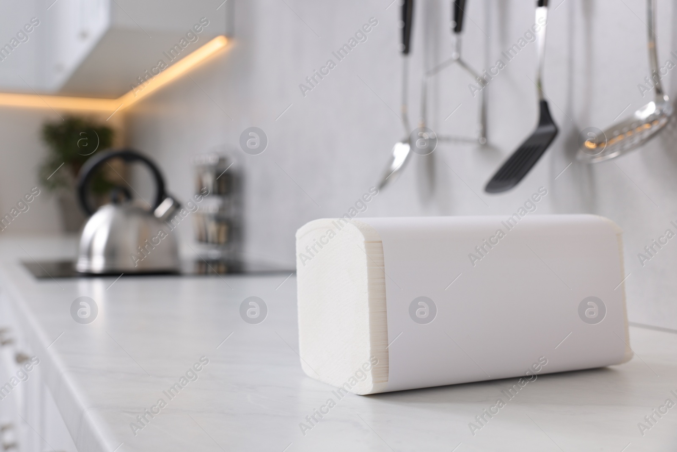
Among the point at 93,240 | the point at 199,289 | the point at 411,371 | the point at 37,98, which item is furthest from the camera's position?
the point at 37,98

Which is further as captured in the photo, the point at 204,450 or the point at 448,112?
the point at 448,112

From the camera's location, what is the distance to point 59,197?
137 inches

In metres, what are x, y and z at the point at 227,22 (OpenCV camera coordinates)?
(-0.35, -0.63, 2.01)

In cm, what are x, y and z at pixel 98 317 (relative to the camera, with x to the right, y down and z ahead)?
(-33, 12, 87)

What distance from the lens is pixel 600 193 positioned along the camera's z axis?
0.80 metres

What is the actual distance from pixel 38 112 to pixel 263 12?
7.19 feet

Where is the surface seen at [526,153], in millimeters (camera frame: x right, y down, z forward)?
(250, -96, 859)

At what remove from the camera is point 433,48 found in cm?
114

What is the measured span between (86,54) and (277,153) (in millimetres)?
1018

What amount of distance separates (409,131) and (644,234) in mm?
530

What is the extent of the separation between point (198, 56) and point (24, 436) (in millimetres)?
1660

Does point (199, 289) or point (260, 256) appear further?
point (260, 256)

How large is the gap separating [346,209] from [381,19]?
0.40 meters

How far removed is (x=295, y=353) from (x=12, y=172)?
3258mm

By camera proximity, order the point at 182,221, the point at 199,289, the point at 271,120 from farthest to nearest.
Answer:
the point at 182,221
the point at 271,120
the point at 199,289

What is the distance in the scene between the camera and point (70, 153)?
3.36m

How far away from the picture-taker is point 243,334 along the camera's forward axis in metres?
0.76

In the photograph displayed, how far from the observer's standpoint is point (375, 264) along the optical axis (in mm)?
461

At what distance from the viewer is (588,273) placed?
0.55m

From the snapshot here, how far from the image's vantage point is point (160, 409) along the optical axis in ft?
1.51

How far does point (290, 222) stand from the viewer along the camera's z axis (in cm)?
169

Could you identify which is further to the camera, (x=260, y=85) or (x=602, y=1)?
(x=260, y=85)
